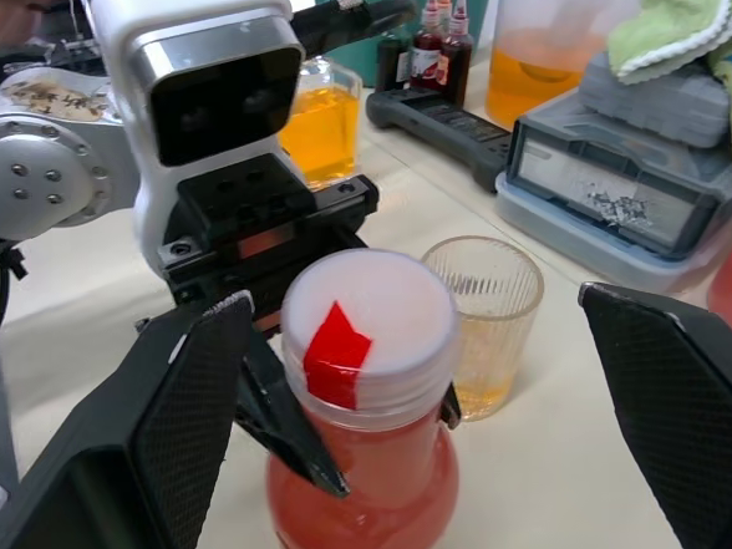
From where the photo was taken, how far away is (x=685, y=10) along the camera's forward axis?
1.126ft

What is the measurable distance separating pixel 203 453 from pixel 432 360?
41 millimetres

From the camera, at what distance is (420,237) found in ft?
1.426

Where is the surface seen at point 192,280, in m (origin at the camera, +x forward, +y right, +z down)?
(0.145, -0.052, 0.002)

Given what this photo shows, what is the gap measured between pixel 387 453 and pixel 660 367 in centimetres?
5.5

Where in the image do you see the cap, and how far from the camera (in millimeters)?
(367,328), 88 millimeters

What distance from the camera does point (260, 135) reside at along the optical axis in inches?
5.71

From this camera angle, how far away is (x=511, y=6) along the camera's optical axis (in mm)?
521

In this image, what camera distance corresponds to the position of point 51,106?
0.619 ft

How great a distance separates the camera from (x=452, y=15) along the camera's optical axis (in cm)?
55.4

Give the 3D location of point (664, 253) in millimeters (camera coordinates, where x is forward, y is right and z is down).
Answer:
(366, 227, -16)

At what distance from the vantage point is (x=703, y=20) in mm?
325

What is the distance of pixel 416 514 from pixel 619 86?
381mm

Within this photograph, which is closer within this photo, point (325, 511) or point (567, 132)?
point (325, 511)

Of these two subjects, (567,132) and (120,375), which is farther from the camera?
(567,132)

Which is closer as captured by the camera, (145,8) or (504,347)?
(145,8)

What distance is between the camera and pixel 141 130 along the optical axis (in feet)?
0.404

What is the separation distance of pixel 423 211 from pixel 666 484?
399mm
